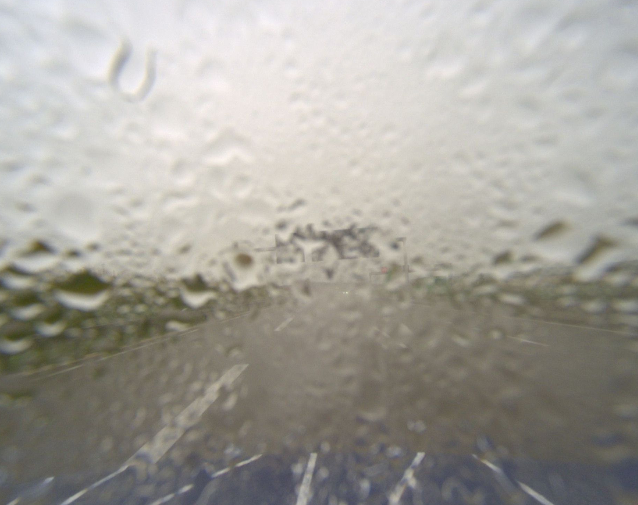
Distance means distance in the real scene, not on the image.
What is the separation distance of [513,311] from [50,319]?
72.2ft

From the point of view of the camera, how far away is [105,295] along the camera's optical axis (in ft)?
57.2

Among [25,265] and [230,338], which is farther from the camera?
[25,265]

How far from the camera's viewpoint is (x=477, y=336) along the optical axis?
10219 mm

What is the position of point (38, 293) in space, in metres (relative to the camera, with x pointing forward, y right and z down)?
(13.63, -12.38, 1.79)

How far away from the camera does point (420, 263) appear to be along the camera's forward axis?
7637 cm

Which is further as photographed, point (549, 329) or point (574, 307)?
point (574, 307)

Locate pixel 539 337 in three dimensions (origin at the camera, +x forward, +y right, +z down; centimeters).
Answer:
(998, 704, 273)

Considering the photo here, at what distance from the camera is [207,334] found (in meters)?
12.6

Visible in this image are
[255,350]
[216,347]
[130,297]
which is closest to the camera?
[255,350]

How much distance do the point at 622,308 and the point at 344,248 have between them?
33.4 m

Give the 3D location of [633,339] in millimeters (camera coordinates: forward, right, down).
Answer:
(9388, 9448, 2598)

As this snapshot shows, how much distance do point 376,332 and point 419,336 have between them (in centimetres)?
189

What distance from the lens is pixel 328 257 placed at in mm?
43507

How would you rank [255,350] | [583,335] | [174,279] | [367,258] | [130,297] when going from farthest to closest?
[367,258]
[174,279]
[130,297]
[583,335]
[255,350]

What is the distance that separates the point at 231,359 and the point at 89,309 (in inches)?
460

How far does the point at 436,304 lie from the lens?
93.8ft

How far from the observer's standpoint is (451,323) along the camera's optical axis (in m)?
14.1

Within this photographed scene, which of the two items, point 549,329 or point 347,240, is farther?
point 347,240

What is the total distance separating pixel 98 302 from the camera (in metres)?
16.3

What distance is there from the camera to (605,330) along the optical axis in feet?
37.2

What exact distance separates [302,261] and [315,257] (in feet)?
6.04

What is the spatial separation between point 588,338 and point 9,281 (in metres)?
22.0
